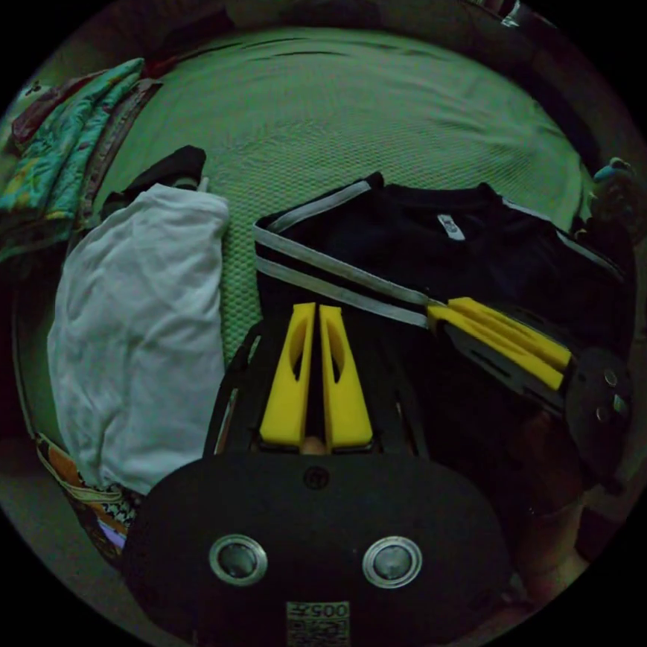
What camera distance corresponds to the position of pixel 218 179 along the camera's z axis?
24.6 cm

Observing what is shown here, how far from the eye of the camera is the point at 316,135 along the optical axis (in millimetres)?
256

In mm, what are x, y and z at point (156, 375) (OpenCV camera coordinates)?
(-207, 66, 204)

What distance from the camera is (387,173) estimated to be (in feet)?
0.84

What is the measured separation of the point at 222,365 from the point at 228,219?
183 mm

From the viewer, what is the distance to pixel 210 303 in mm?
211

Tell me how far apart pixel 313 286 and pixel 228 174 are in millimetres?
229

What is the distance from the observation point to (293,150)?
252mm

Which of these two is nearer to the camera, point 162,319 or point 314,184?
point 162,319

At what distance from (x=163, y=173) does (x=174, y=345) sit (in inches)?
9.47

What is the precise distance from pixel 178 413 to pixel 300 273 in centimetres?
23.9

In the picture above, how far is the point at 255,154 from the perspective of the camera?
25.1cm

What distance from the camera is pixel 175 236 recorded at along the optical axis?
190mm

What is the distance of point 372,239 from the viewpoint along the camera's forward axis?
23.4cm

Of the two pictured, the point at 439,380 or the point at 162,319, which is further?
the point at 439,380

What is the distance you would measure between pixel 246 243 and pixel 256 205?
0.184 ft

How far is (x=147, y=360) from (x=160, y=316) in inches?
2.52

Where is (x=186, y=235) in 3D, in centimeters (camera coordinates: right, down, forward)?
(-15.6, -9.9, 19.4)

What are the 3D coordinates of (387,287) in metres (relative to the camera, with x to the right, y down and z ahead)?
(0.073, -0.040, 0.227)

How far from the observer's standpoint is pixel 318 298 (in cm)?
22.7
